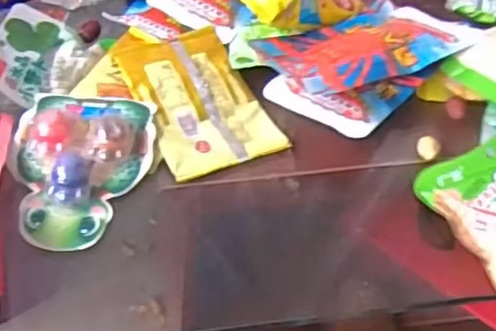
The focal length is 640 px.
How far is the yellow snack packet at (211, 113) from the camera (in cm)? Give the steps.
Endpoints: (112, 51), (290, 146)
Real size ≈ 17.8 cm
Size in the image = √((290 − 112)² + (146 − 51)²) = 202 px
Distance = focal length × real size ÷ size in the image = 640 × 17.8 ÷ 202 = 56.4 cm
